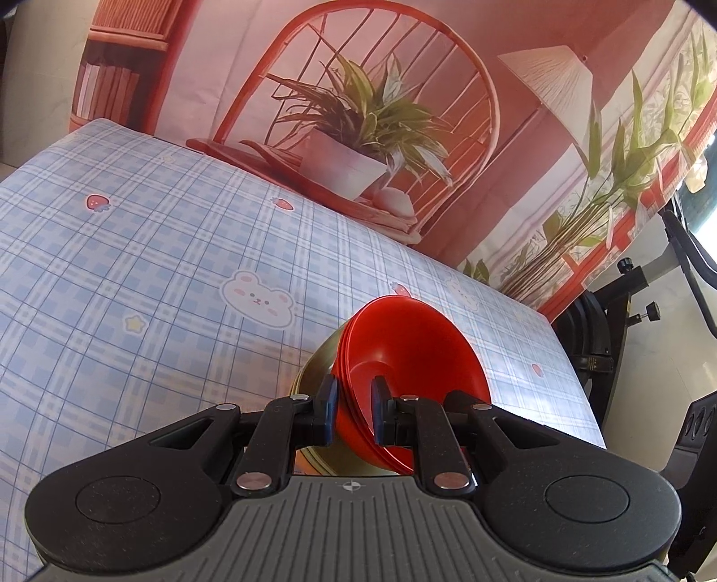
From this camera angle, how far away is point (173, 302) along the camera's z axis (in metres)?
0.233

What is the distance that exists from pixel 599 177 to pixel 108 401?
0.831 metres

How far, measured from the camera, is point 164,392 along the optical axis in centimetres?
18.7

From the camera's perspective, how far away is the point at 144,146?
0.339m

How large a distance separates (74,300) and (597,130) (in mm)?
796

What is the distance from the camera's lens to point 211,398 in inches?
8.00

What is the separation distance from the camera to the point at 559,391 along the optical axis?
0.473 m

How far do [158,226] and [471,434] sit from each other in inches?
11.97

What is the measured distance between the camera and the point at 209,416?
0.276ft

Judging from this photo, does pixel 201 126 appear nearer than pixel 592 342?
Yes

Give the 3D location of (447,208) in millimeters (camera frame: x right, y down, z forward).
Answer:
(182, -179, 604)

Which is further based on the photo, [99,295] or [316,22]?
[316,22]

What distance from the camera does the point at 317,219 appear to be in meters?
0.426

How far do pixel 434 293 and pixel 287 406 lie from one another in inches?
15.16

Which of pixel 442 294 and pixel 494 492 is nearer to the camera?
pixel 494 492

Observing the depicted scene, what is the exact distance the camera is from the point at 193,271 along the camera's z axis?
0.861ft

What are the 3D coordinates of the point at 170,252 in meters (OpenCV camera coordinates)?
(-0.159, -0.044, 0.262)
